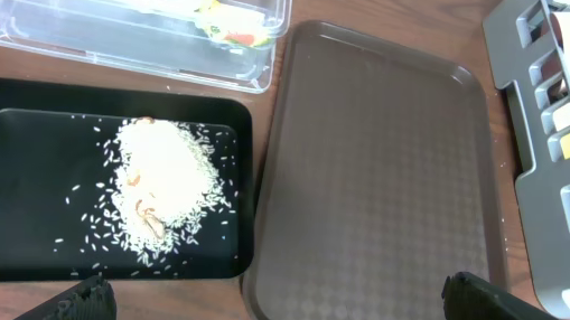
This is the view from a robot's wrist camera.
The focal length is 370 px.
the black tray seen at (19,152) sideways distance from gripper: Left: 251mm
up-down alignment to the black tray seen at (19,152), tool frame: Down: 71mm
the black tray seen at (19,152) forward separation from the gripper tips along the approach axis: 249mm
